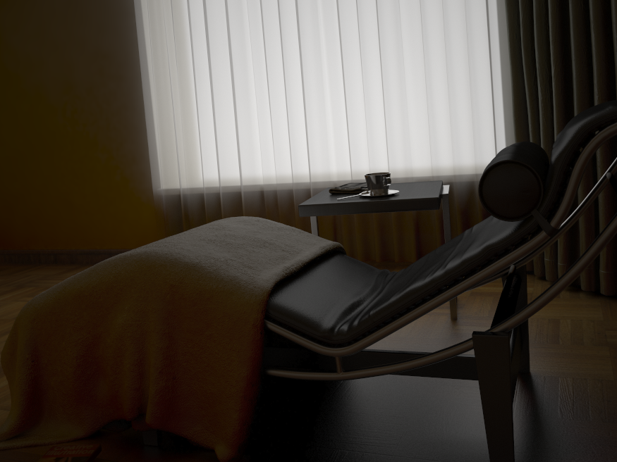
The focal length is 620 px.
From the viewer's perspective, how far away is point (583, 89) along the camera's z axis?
2.42m

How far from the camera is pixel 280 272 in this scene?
1.66 metres

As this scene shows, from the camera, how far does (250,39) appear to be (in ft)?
11.1

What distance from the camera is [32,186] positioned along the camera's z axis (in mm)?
4290

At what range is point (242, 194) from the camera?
3552mm

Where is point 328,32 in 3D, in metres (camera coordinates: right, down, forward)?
(0.10, -1.04, 3.20)

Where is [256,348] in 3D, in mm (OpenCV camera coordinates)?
(-124, 279, 1523)

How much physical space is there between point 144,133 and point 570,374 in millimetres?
2872

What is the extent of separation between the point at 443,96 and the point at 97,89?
7.25 feet

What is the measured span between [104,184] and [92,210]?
0.69ft

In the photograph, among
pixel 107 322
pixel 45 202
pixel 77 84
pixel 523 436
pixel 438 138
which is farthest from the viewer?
pixel 45 202

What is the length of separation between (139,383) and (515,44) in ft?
7.06

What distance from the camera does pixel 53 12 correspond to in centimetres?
395

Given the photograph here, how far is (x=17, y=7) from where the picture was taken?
4056 mm

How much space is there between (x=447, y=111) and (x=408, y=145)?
10.1 inches

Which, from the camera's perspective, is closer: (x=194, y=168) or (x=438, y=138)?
(x=438, y=138)

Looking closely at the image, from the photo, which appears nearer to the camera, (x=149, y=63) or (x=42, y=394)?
(x=42, y=394)

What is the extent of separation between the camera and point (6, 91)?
4.22m

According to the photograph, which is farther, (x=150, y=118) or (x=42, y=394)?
(x=150, y=118)

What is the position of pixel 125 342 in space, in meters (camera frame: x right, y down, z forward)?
(-0.47, 0.28, 1.65)

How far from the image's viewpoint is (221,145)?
140 inches

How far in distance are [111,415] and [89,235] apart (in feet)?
8.64

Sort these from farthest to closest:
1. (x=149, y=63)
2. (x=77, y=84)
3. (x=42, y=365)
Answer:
(x=77, y=84) → (x=149, y=63) → (x=42, y=365)
